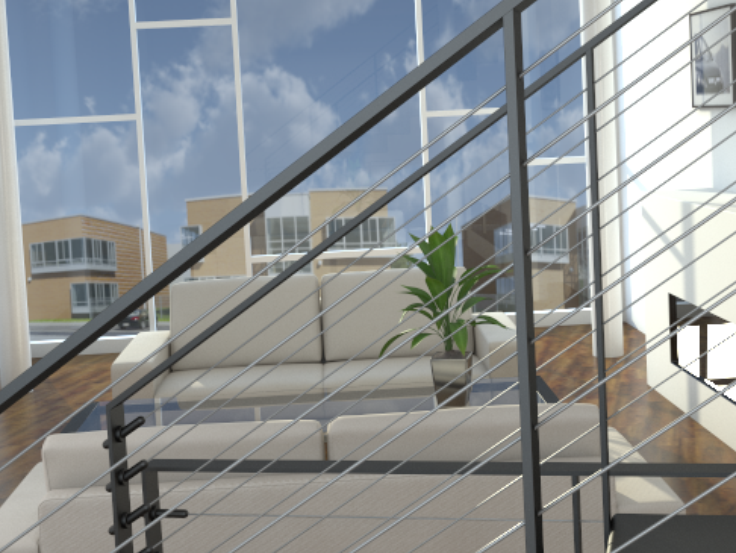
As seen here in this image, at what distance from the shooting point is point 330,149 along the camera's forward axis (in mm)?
1012

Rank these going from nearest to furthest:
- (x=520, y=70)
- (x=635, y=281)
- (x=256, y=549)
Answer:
(x=520, y=70) < (x=256, y=549) < (x=635, y=281)

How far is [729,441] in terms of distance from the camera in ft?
15.7

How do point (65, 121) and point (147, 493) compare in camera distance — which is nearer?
point (147, 493)

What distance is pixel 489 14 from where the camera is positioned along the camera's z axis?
0.97 meters

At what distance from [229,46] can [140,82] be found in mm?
524

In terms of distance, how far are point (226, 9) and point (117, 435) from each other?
5490mm

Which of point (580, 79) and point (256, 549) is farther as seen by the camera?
point (580, 79)

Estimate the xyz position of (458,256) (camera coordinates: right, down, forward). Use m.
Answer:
(0.50, -0.11, 7.49)

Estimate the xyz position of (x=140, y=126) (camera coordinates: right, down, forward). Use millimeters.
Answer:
(-1239, -816, 7284)

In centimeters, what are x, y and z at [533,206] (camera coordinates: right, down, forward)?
(93, -39, 748)

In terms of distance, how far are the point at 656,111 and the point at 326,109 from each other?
1.83m

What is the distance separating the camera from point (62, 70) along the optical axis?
7253 mm

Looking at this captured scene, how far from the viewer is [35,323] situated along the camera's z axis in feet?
24.3

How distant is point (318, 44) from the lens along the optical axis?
24.0 ft

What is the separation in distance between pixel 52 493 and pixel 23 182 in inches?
180

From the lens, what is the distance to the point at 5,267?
631 centimetres

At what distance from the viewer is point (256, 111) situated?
24.1ft

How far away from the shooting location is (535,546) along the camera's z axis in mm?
1017

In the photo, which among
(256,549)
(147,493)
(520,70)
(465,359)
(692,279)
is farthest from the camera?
(692,279)

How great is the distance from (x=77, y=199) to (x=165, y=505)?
461 cm

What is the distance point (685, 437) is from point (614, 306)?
1.61 meters

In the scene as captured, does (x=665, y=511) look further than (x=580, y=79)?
No
